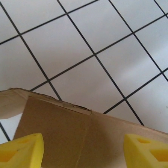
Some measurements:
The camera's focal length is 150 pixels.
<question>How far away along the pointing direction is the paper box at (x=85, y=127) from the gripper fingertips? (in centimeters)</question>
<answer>1.1cm</answer>
